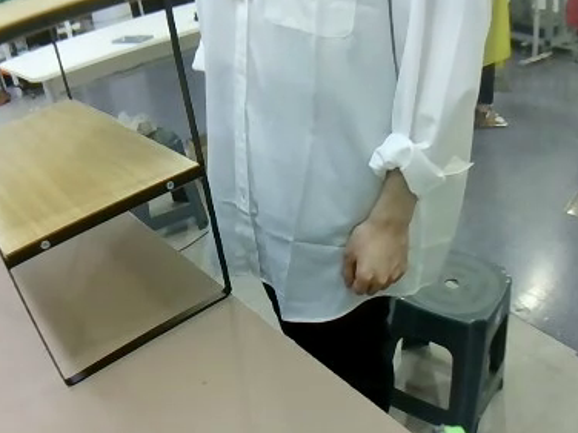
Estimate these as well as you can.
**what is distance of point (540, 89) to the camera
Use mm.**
I'd estimate 3544 millimetres.

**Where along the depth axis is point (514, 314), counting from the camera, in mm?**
1756 millimetres from the camera.

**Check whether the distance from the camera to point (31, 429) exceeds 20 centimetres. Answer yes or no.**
yes

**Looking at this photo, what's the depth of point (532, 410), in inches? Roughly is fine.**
53 inches.

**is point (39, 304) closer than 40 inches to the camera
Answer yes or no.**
yes

